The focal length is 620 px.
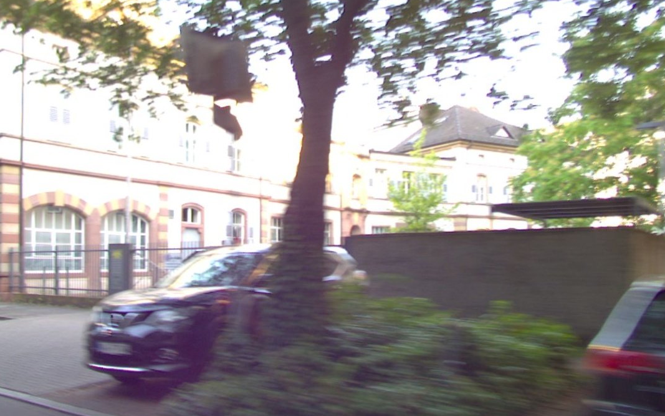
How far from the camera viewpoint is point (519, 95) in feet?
33.5

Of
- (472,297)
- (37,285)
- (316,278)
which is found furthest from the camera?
(37,285)

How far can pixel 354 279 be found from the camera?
210 inches

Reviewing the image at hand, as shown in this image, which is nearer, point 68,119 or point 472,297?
point 472,297

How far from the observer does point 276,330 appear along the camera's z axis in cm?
619

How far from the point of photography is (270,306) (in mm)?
6119

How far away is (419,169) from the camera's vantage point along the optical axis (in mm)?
43247

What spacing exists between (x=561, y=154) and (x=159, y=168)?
21.4 meters

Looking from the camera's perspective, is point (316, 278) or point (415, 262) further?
point (415, 262)

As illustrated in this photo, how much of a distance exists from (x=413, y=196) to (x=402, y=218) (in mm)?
1825

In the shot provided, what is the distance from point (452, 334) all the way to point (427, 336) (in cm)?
93

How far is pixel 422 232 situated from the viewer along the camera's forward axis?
11.4 metres

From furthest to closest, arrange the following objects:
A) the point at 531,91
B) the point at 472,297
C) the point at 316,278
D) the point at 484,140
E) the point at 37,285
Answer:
the point at 484,140, the point at 37,285, the point at 472,297, the point at 531,91, the point at 316,278

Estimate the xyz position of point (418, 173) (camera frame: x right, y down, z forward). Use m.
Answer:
(5.57, -2.16, 43.26)

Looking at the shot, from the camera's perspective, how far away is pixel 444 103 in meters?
11.7

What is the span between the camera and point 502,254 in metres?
10.6

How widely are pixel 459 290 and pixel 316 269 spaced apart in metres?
6.01

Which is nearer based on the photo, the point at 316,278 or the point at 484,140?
the point at 316,278

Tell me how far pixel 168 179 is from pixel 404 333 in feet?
69.2

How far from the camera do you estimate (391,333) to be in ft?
18.3

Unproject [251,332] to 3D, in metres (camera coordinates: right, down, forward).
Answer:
(-0.89, 1.34, 6.78)

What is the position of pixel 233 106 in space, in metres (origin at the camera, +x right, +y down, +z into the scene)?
(-0.92, -0.91, 5.75)

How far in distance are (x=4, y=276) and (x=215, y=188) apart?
432 inches
